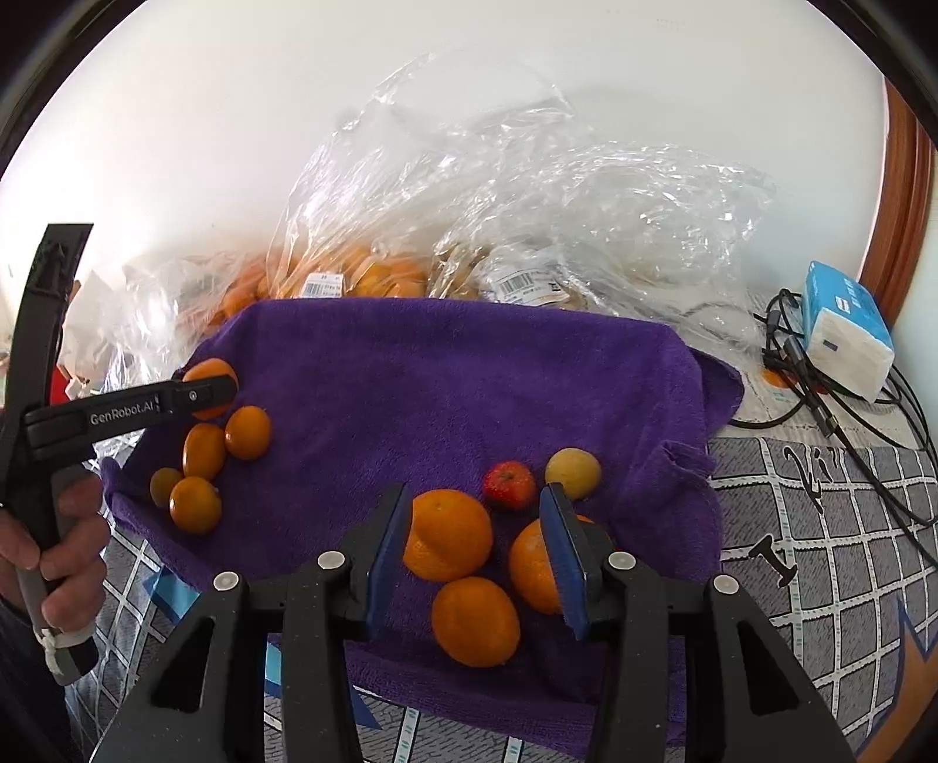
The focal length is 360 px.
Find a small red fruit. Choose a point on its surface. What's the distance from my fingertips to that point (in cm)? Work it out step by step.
Where the fingertips would meet: pixel (478, 499), depth ≈ 12.9 cm
Small red fruit: pixel (509, 486), depth ≈ 15.1 cm
Forward = object depth - fingertip depth = 15.1 - 12.9 = 2.2 cm
Right of the fingertips ≈ 1.3 cm
Down from the fingertips ≈ 0.0 cm
Straight-line distance = √(forward² + right² + down²) = √(2.2² + 1.3² + 0.0²) = 2.6 cm
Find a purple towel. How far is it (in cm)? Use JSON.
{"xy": [425, 393], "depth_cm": 21.6}
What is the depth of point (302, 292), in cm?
29.3
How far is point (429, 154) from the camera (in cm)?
25.4
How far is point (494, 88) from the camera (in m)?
0.228
